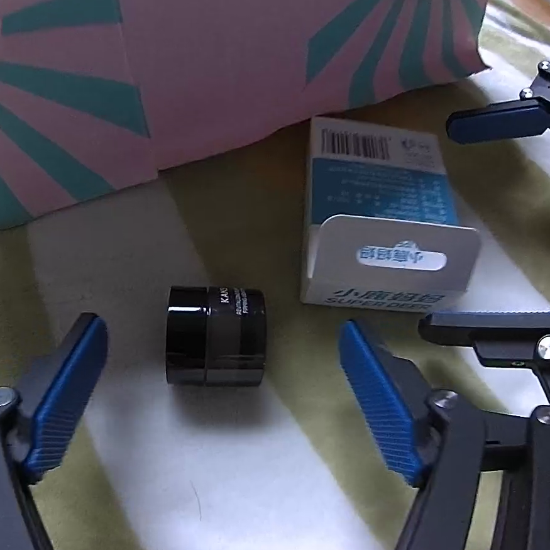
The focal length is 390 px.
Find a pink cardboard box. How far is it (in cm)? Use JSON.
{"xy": [90, 70], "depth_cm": 12.5}
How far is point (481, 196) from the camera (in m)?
0.18
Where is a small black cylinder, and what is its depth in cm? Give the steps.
Pixel: (215, 328)
Opposite edges: (166, 335), (265, 337)
Size in pixels = √((265 − 166)² + (337 − 335)²) = 99 px
Actual size ≈ 3.1 cm
Distance = focal length × actual size / size in pixels = 390 × 3.1 / 99 = 12.2 cm
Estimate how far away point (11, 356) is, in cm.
12.5
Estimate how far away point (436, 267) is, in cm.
12.6
